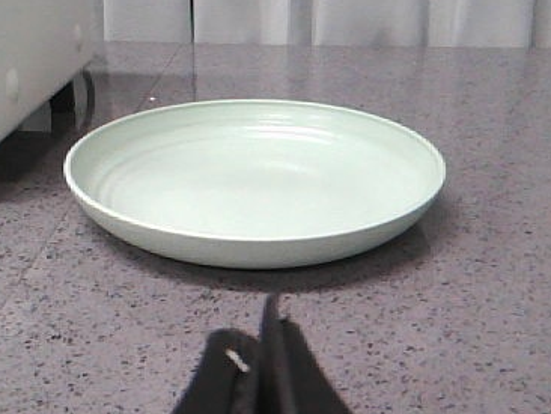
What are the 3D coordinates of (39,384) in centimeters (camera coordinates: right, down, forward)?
(-8.3, 6.3, 26.1)

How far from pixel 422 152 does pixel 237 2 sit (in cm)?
39.2

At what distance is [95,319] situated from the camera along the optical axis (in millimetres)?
298

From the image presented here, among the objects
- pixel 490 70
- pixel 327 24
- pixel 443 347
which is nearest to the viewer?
pixel 443 347

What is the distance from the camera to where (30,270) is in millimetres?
332

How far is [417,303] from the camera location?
0.315 m

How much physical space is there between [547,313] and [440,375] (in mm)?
67

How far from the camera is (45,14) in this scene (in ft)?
1.481

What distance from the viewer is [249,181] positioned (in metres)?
0.416

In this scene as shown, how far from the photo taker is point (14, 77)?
40.5cm

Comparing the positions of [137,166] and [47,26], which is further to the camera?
[47,26]

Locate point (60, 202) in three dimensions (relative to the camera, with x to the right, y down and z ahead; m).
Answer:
(-0.116, -0.002, 0.397)

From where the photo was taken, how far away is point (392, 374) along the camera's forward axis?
0.893 ft

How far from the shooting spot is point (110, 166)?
1.345 ft

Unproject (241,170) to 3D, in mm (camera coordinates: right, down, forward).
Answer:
(-20, -21, 431)

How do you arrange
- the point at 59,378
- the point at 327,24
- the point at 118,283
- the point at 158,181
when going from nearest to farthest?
1. the point at 59,378
2. the point at 118,283
3. the point at 158,181
4. the point at 327,24

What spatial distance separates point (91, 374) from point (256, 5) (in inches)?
21.38

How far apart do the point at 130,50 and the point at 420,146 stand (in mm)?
405

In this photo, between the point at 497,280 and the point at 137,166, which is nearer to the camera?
the point at 497,280

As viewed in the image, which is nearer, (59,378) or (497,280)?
(59,378)

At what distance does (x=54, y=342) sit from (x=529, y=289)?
199 millimetres

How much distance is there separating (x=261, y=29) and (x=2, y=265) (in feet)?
1.565

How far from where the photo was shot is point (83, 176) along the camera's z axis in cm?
38.1
